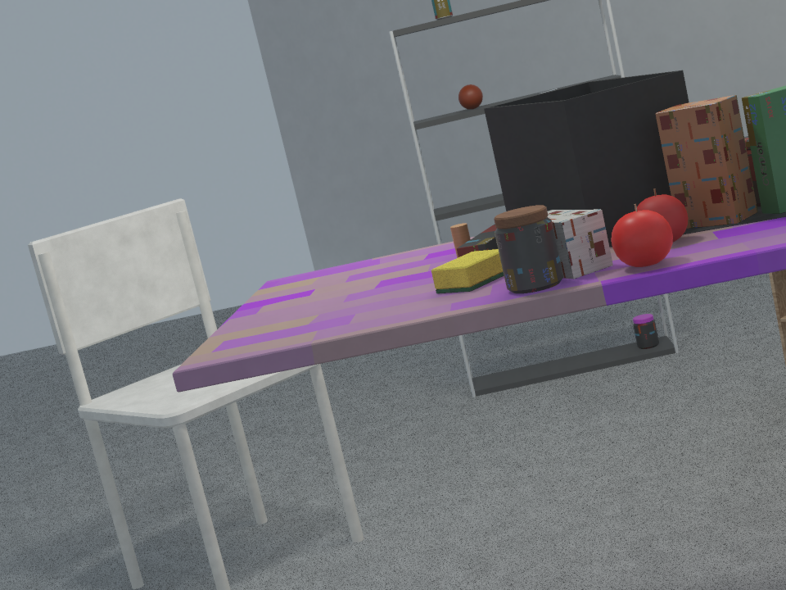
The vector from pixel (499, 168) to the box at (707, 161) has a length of 1.4 feet.
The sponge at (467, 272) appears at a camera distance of 5.8 feet.
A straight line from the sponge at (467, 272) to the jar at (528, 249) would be 0.5 feet long.
